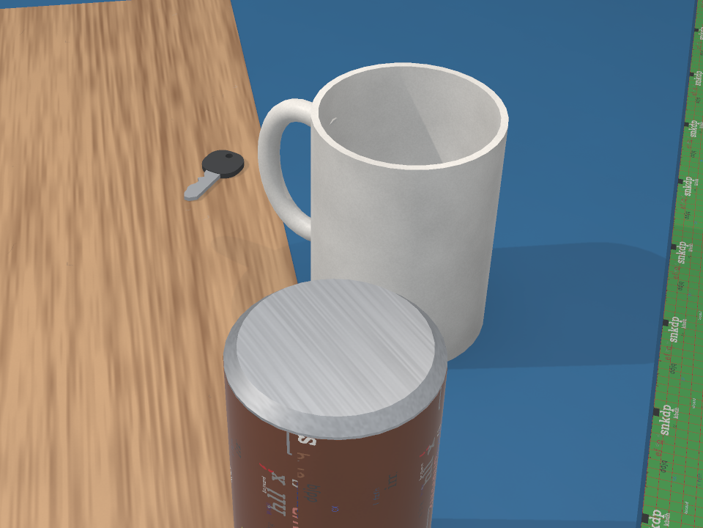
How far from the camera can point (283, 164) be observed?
62.4cm

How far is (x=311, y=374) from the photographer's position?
332mm

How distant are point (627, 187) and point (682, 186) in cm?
158.0

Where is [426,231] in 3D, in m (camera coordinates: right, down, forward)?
(0.029, -0.013, 0.459)

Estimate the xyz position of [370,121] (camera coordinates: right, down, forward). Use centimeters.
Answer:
(0.8, -6.2, 51.2)

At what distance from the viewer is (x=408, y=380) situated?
1.086 feet

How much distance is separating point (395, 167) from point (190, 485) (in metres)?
0.146

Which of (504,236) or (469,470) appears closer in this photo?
(469,470)

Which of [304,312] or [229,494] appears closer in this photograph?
[304,312]

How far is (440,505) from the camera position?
17.77 inches

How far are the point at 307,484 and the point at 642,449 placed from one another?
194 millimetres

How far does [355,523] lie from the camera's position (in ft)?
1.130

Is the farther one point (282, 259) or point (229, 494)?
point (282, 259)

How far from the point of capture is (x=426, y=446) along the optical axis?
0.343 m

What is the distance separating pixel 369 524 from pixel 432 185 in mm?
148

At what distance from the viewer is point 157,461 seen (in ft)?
1.523

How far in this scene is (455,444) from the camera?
476mm

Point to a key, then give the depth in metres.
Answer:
[214, 171], 0.612 metres
